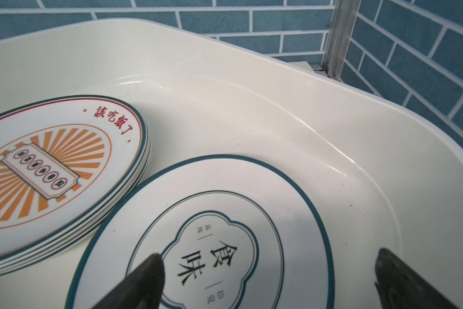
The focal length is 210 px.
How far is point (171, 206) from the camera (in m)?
0.199
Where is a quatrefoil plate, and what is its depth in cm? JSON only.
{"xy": [220, 204], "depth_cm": 20.5}
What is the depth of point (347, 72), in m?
0.438
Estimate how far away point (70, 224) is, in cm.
16.1
